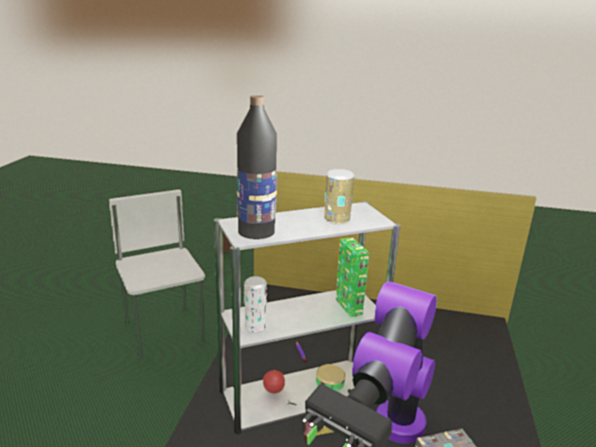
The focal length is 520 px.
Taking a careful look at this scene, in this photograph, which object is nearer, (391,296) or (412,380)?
(412,380)

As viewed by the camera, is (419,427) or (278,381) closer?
(419,427)

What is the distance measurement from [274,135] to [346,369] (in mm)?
813

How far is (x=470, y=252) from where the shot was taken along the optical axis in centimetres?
181.2

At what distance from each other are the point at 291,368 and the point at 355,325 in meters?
0.235

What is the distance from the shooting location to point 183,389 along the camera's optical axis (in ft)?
9.120

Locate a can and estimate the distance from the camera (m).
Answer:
[330,376], 1.490 m

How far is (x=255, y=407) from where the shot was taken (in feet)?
4.641

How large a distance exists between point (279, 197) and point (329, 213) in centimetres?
64.5

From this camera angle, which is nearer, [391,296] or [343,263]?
[391,296]

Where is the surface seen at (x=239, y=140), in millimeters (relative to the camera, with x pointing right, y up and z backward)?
(-123, 175, -1092)

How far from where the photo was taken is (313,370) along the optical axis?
5.137 feet

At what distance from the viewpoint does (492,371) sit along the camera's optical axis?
160.7 centimetres

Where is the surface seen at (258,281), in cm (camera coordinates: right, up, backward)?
(-9.5, -14.0, -125.5)

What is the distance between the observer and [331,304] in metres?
1.418

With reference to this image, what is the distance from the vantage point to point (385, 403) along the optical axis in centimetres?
140.9

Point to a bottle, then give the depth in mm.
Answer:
[256, 173], 1105 mm

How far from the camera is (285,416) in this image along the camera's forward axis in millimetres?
1389

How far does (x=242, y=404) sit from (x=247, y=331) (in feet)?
0.869
